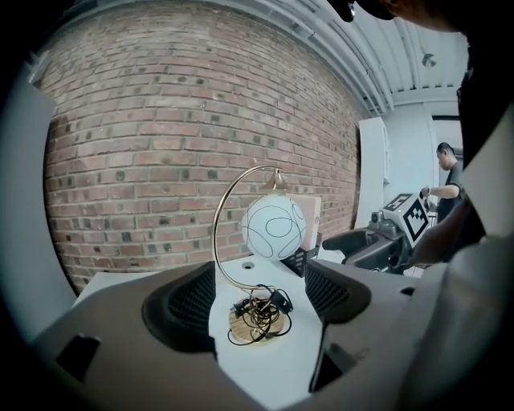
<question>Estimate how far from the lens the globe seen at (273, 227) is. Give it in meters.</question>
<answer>0.189 meters</answer>
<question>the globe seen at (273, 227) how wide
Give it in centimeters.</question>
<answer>11.5 centimeters</answer>
